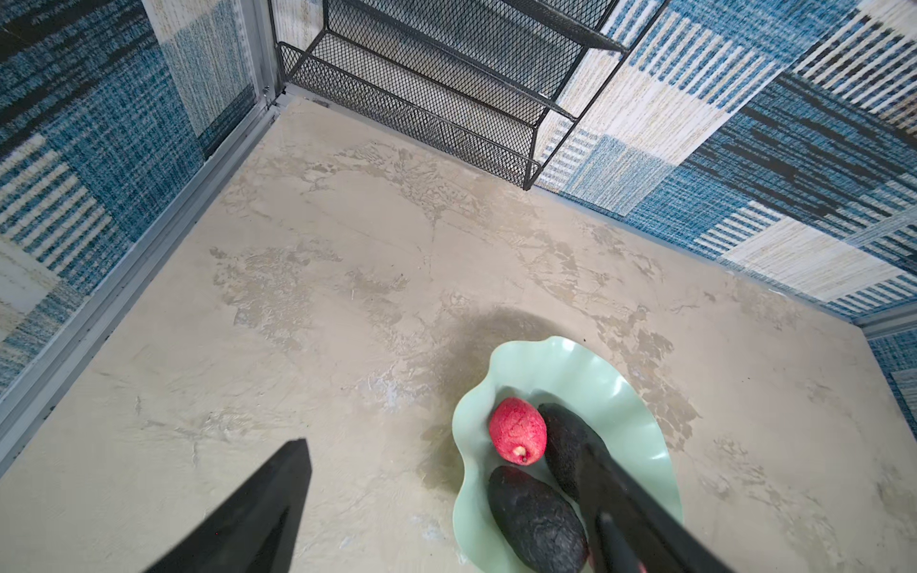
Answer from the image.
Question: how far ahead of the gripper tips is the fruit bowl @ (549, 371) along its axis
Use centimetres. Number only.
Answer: 20.7

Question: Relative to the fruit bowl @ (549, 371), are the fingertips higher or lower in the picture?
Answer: lower

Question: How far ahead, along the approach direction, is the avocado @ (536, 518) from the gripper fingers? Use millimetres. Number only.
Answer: 89

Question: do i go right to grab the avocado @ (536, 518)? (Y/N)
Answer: Y

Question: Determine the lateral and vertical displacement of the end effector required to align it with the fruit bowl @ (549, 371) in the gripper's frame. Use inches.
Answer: right: 4.7, down: 6.1

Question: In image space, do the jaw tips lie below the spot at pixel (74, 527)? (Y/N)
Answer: N

